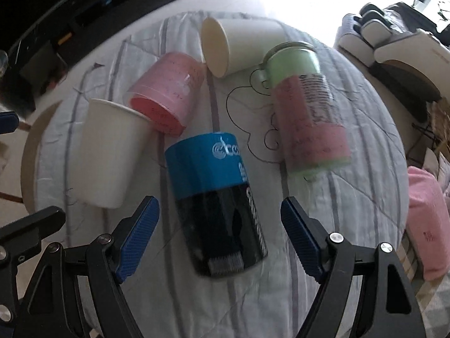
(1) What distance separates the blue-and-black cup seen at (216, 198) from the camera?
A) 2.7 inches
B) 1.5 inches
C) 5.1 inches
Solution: C)
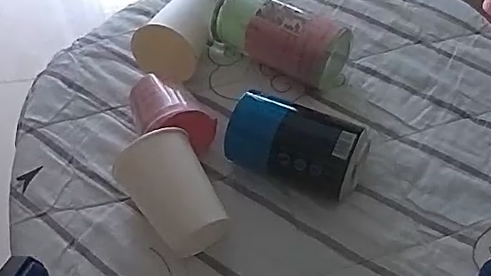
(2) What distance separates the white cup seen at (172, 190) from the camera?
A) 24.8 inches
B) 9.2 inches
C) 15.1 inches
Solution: C)
